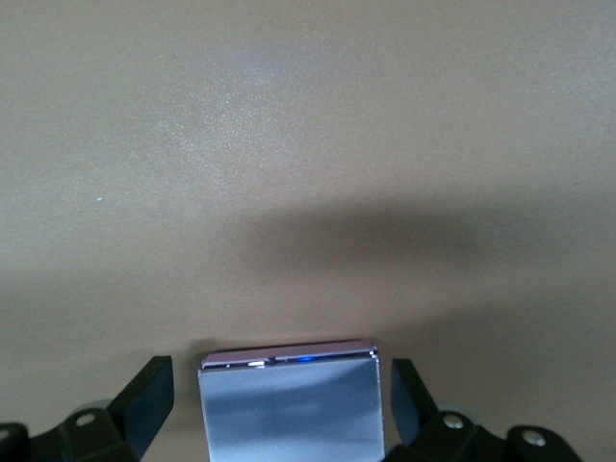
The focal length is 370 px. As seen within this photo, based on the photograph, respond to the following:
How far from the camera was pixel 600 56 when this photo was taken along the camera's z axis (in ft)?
0.48

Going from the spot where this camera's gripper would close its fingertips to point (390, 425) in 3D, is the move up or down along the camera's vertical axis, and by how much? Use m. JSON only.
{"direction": "down", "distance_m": 0.027}

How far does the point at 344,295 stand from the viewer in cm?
16.2

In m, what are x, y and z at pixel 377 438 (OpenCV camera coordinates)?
(0.028, 0.085, 0.152)

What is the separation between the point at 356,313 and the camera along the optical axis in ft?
0.53

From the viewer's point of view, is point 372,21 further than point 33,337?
No

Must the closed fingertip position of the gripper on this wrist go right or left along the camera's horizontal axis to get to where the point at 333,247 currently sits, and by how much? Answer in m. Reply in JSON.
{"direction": "right", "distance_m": 0.021}

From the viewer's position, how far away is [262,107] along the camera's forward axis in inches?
6.11

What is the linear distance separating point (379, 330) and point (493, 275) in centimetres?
5.4

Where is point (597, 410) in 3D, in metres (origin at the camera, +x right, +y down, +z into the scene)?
(0.126, 0.078, 0.162)

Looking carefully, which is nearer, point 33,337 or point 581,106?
point 581,106

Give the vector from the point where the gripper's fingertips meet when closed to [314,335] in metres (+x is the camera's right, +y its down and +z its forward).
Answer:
(0.012, -0.014, 0.001)

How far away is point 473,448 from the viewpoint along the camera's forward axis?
0.10 m

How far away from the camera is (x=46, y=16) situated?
0.511 feet

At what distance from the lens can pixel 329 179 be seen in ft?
0.52

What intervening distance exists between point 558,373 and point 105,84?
9.16 inches

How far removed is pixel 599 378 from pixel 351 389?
11.0 centimetres

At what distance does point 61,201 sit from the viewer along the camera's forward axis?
0.16m

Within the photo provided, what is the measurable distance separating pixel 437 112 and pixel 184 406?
0.17 metres

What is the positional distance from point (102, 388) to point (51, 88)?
13.6cm

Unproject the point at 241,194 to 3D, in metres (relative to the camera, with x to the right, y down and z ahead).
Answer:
(-0.030, -0.016, 0.159)

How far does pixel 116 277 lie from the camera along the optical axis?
0.545ft

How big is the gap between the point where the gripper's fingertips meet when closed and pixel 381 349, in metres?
0.04

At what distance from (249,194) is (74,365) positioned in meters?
0.12
